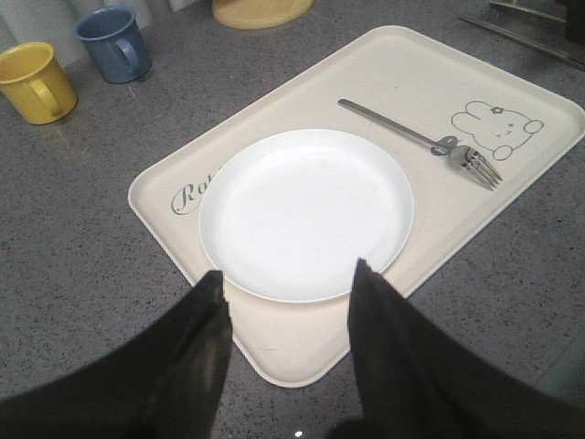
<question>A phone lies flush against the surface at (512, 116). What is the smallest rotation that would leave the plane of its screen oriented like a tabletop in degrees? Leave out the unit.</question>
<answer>0</answer>
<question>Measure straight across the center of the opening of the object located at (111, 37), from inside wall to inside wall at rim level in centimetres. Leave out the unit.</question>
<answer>6</answer>
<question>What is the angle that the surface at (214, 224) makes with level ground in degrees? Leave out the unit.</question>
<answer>41</answer>
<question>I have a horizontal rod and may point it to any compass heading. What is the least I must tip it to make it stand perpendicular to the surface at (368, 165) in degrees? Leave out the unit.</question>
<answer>61</answer>
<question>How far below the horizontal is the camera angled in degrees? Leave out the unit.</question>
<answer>53</answer>
